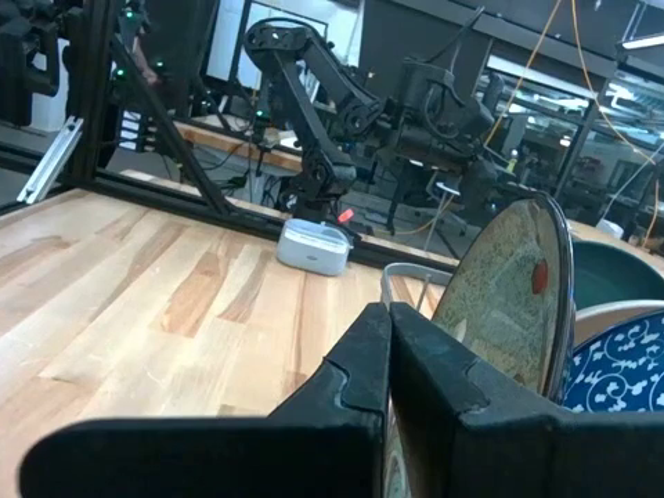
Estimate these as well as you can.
Does the surface at (280, 82) fall at a range of less than 100 centimeters from the camera? Answer yes or no. -> yes
Given 50 centimeters, is the surface at (296, 109) nearer the camera than that? Answer yes or no. -> no
Tell me how far into the scene the surface at (244, 323) sits, measured from the camera. A rough figure will do. -> 49 centimeters
Tell me: the surface at (123, 317) or the surface at (656, 241), which is nearer the camera? -> the surface at (123, 317)
So how far away from us is the surface at (453, 345) in this picture? A rough figure will do. -> 8 centimeters
Next, the distance between the surface at (453, 345) and the surface at (296, 109). A rough figure will do. -> 70 centimeters
Between the surface at (656, 241) and the surface at (399, 292), how far is it? A rough figure will do. -> 382 centimeters
Report the depth value at the surface at (399, 292). A rough figure will do. -> 69 centimeters
